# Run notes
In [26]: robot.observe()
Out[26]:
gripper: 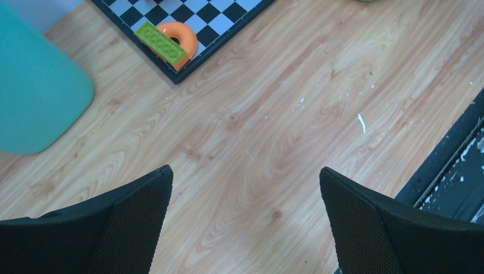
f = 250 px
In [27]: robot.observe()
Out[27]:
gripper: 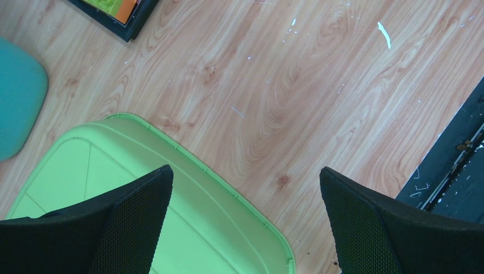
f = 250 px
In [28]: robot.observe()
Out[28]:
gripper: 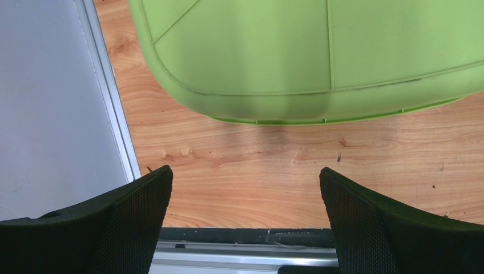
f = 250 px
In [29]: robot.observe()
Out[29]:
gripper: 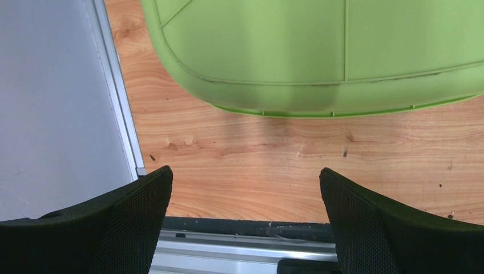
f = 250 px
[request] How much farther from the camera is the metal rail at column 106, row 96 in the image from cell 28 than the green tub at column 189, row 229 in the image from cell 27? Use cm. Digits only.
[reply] 7.3
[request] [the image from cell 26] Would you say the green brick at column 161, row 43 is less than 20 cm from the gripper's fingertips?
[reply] no
